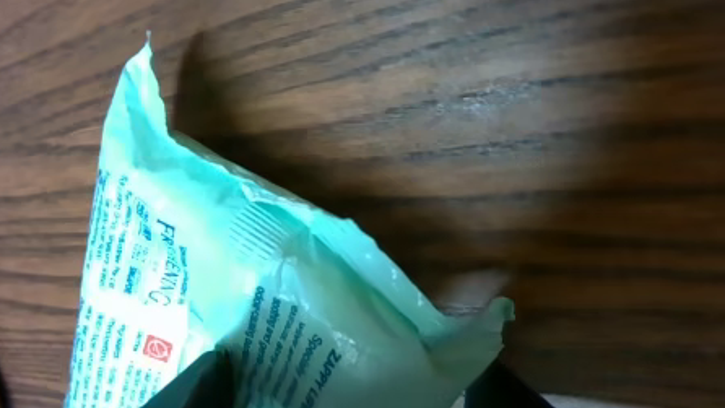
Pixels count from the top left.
Of the spot at pixel (308, 259) and the spot at pixel (59, 347), is the latter farther from the camera?

Yep

depth of the spot at pixel (699, 226)
Measure in millimetres. Number only.

79

What is the distance between the spot at pixel (308, 259) and the spot at pixel (699, 226), measured point to point? Measure in millimetres. Number only.

59

Guess how far the spot at pixel (205, 330) is from the lens. Measure in millimetres. Number only.

93

From where this photo was taken, how far away is the spot at pixel (673, 371)? Measure in millimetres. Number only.

88

